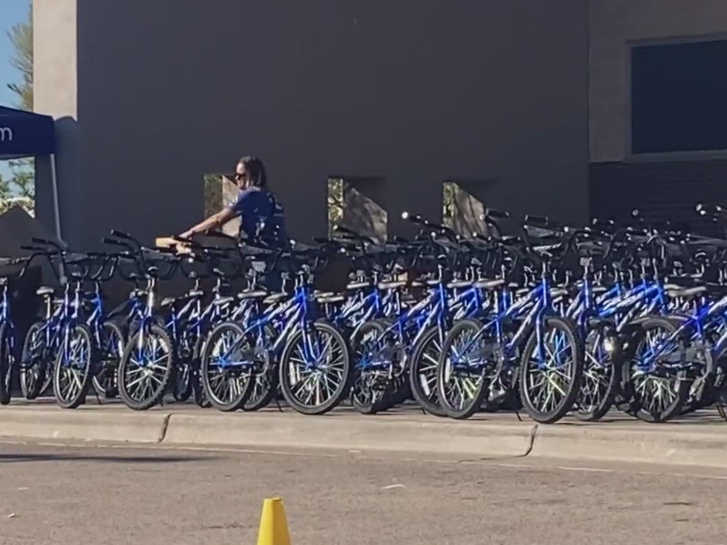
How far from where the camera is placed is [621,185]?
2288 centimetres

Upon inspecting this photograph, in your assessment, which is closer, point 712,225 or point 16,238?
point 16,238

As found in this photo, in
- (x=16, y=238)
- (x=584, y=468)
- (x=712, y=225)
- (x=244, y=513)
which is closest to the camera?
(x=244, y=513)

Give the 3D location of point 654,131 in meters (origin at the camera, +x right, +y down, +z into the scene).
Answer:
(3.45, -1.67, 22.84)

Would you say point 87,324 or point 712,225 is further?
point 712,225

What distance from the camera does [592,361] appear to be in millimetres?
12388

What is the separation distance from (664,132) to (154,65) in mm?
6727

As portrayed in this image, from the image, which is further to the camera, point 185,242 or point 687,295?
point 185,242

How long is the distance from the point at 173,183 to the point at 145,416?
5847 millimetres

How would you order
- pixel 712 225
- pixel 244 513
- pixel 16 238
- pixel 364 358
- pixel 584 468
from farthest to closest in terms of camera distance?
pixel 712 225 → pixel 16 238 → pixel 364 358 → pixel 584 468 → pixel 244 513

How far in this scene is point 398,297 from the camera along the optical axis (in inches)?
545

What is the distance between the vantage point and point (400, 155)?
2145cm

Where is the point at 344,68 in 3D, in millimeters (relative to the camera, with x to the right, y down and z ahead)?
(-211, -2233, 20957)

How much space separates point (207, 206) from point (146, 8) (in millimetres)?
19018

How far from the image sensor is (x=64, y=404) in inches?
582

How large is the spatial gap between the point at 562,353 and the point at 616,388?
1.37 ft

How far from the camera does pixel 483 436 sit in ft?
40.4

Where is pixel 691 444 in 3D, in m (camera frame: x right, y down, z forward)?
(1.94, 1.02, 11.40)

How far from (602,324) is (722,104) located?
10.6m

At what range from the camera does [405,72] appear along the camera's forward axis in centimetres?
2148

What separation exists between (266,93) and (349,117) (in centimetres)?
119

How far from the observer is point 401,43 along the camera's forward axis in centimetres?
2147

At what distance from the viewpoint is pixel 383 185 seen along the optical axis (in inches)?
841
